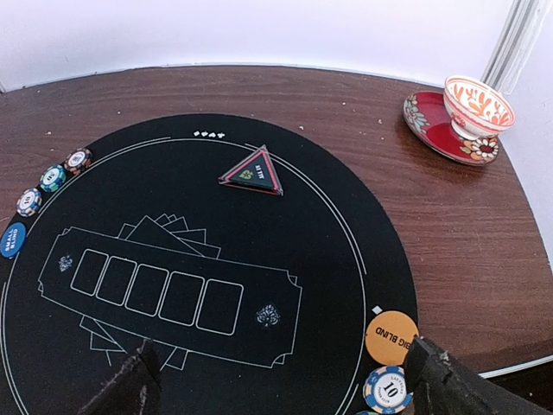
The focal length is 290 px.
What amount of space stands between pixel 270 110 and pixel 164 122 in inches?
5.82

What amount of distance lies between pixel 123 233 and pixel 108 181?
0.273ft

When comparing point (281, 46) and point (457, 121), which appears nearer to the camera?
point (457, 121)

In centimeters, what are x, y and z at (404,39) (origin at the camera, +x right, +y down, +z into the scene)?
(21.2, -28.3, 41.5)

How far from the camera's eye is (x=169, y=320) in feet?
0.743

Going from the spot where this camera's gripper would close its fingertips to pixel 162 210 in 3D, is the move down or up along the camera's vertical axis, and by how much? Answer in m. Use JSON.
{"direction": "up", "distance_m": 0.049}

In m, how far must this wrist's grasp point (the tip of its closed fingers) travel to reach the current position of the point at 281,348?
0.139

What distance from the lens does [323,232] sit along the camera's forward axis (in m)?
0.279

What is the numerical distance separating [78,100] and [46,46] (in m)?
0.216

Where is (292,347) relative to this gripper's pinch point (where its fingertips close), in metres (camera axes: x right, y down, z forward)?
(0.008, 0.060, 0.126)

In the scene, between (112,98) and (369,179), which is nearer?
(369,179)

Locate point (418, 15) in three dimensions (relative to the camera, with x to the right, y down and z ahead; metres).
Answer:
(0.226, -0.311, 0.374)

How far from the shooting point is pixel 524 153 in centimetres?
37.2

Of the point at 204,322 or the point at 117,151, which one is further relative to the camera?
the point at 117,151

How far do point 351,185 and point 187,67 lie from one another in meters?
0.358

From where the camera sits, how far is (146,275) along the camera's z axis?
249mm

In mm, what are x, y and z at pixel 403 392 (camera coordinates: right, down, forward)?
(95, 145, 181)

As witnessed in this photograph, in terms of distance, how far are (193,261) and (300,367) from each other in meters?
0.132

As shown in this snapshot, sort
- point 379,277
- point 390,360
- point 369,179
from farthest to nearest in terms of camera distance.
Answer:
1. point 369,179
2. point 379,277
3. point 390,360

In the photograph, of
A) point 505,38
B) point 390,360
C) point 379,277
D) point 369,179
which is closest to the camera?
point 390,360

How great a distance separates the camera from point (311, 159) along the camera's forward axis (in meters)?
0.331

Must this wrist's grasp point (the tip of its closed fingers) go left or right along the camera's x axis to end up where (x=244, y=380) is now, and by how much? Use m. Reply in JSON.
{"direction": "left", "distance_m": 0.031}

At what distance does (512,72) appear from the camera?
378mm

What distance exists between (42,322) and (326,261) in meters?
0.293

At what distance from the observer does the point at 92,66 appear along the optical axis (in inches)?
19.14

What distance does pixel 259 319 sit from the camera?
231 mm

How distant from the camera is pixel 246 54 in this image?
0.471 m
